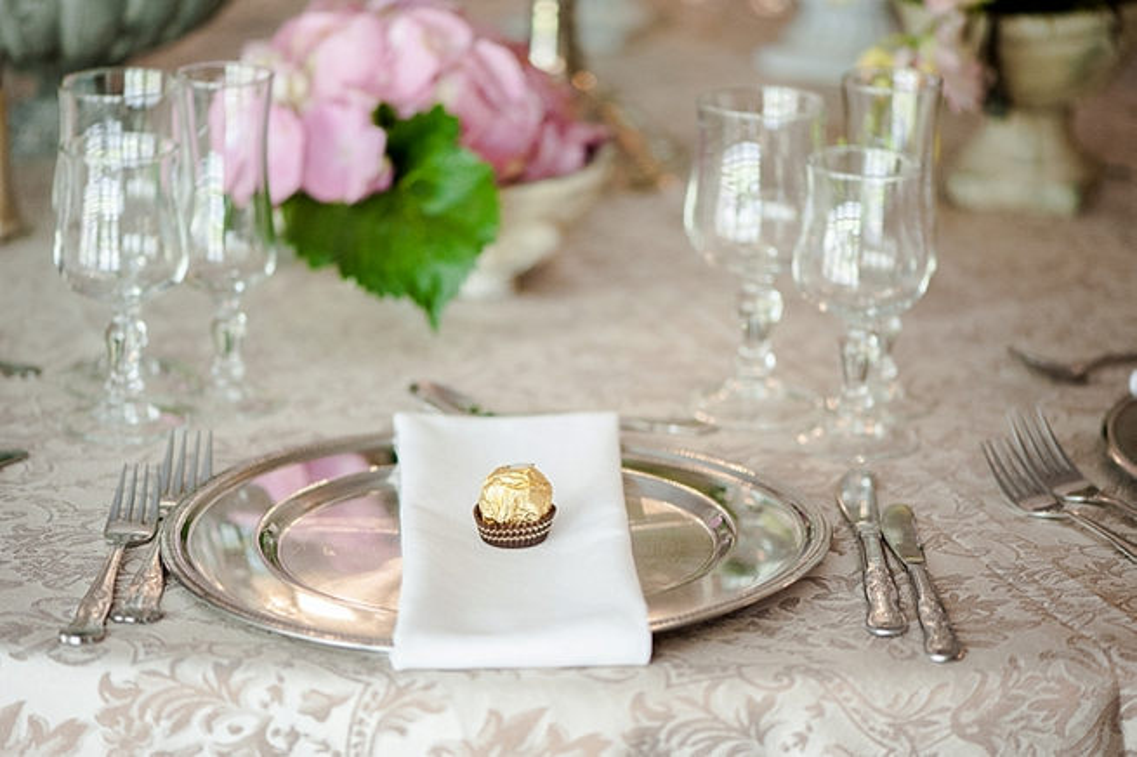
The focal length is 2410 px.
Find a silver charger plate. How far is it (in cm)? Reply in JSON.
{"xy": [349, 540], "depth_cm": 108.1}
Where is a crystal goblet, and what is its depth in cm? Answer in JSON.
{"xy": [230, 210], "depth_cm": 124.4}
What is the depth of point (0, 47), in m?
1.551
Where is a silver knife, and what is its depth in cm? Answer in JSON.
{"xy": [627, 422], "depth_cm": 124.8}
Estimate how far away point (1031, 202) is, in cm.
167.5
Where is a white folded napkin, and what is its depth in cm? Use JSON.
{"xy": [530, 580], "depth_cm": 103.5}
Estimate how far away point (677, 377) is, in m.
1.348
